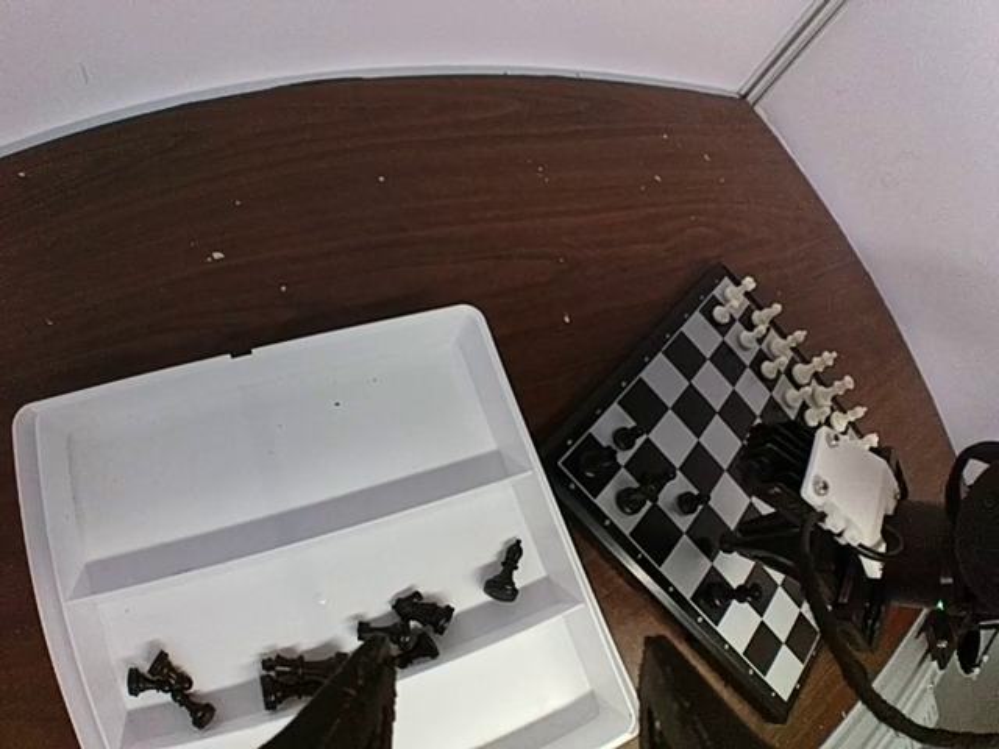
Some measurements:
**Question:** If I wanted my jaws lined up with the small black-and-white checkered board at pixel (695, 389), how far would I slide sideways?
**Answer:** Right: 13.2 cm

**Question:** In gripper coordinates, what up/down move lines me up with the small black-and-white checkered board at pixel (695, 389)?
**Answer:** Down: 6.9 cm

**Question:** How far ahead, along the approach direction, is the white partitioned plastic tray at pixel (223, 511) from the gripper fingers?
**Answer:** Approximately 13.8 cm

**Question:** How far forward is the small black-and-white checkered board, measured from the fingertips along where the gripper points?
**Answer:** Approximately 28.4 cm

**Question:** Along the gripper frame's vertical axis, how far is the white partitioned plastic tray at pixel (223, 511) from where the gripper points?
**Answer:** Down: 7.7 cm

